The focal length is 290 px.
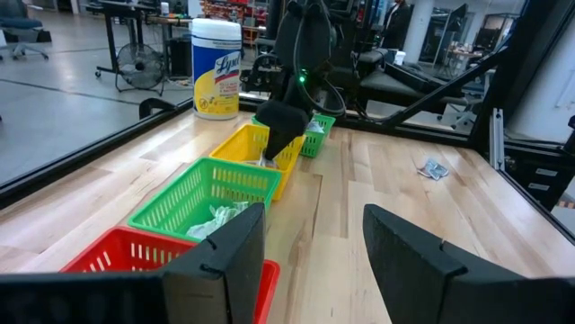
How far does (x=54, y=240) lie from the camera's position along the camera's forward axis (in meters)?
0.32

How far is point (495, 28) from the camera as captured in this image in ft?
9.66

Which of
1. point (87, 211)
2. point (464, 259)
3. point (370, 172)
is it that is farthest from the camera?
point (370, 172)

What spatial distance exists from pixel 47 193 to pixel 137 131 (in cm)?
22.2

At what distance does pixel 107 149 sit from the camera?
1.676ft

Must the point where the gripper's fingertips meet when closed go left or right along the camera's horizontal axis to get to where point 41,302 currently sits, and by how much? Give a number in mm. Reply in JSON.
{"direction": "left", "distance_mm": 41}

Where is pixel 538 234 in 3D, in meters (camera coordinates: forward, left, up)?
(0.446, -0.385, -0.107)

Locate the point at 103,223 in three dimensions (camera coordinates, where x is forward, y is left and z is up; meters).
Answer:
(0.356, 0.230, -0.072)

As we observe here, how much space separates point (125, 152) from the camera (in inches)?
20.57

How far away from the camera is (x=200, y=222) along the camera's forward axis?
1.259 feet

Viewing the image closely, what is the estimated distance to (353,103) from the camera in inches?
30.15

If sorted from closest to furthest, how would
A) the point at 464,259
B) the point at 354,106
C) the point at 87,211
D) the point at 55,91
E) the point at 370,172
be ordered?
the point at 464,259 < the point at 87,211 < the point at 370,172 < the point at 354,106 < the point at 55,91

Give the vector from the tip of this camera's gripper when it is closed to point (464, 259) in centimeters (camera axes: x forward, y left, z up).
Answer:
(-4.4, -3.0, -0.2)

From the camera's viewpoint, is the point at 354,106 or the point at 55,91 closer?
the point at 354,106

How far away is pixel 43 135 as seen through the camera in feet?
6.56

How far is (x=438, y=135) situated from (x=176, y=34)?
3.62 metres

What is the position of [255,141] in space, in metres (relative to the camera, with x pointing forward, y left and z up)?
(0.536, 0.063, 0.043)

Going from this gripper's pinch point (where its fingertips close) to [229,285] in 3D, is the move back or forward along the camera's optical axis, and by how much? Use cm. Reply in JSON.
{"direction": "back", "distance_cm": 4.7}

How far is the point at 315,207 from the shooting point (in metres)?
0.44

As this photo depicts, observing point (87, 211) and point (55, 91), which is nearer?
point (87, 211)

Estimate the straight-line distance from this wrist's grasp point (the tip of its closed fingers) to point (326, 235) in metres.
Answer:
0.29

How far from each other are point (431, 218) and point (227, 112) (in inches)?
20.59

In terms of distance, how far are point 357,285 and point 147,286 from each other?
0.32 meters

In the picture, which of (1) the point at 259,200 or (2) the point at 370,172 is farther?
(2) the point at 370,172

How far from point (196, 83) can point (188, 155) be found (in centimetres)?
24.4

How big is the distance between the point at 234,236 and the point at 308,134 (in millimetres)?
504

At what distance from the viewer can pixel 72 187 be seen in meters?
0.41
